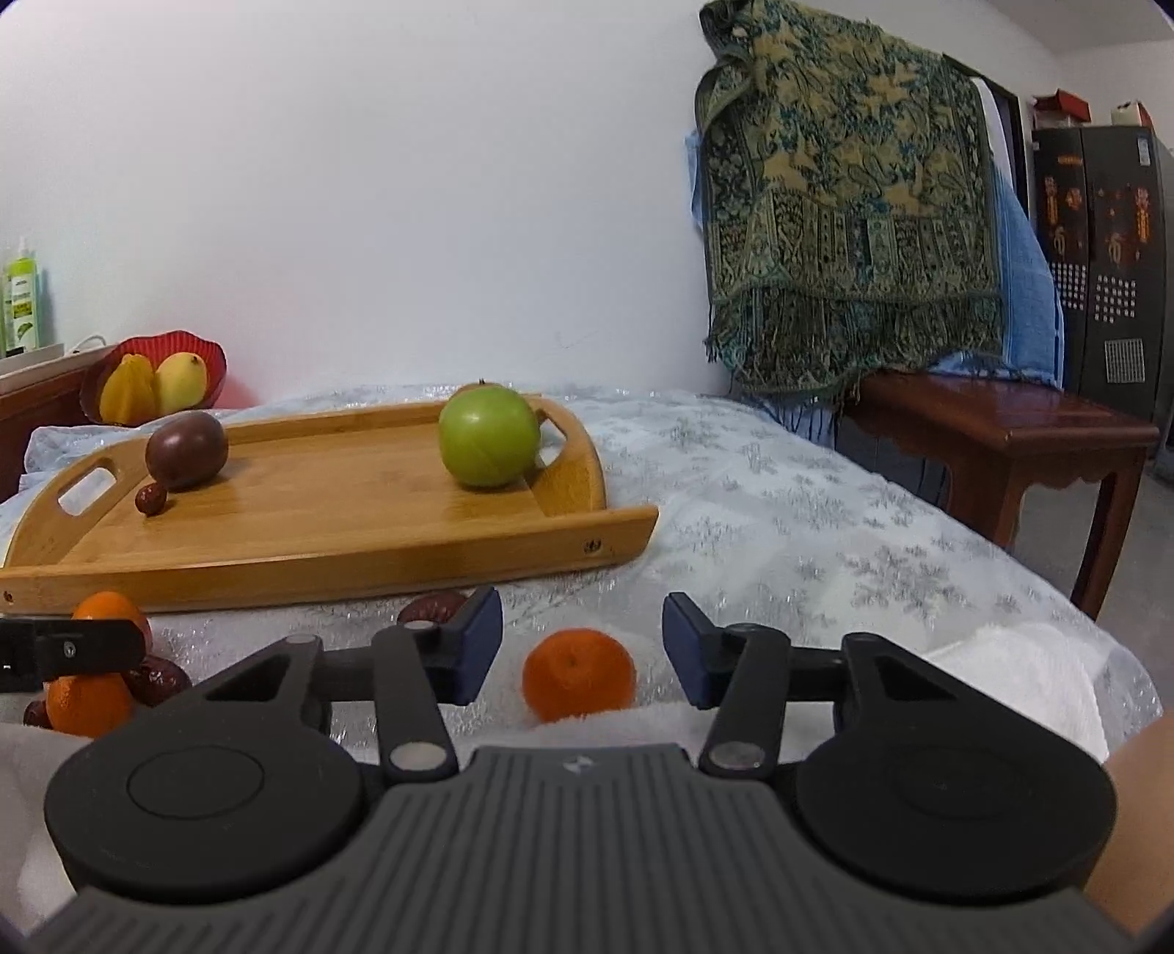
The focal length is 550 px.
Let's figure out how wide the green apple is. about 2.2 inches
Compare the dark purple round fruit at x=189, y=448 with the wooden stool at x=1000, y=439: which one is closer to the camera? the dark purple round fruit
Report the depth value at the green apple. about 11.4 inches
